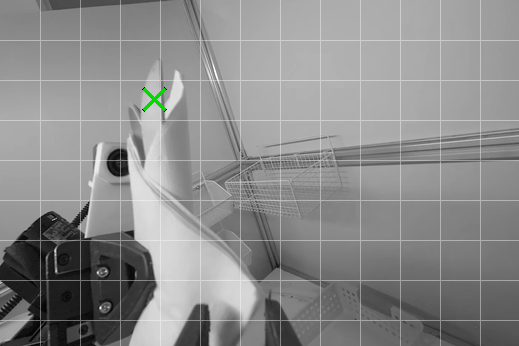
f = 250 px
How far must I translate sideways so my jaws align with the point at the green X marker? 3.9 cm to the left
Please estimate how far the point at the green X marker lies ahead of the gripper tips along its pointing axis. About 6.9 cm
